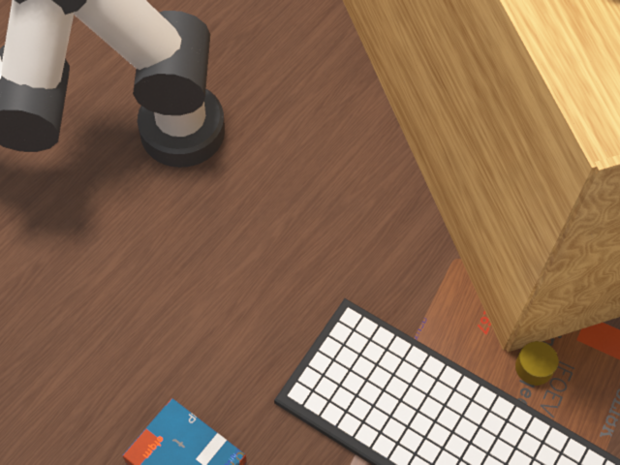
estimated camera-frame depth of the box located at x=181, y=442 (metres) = 0.98
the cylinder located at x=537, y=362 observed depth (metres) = 1.03
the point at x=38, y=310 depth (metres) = 1.07
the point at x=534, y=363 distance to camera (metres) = 1.03
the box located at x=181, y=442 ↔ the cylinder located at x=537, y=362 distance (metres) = 0.35
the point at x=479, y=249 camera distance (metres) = 1.05
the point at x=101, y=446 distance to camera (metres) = 1.01
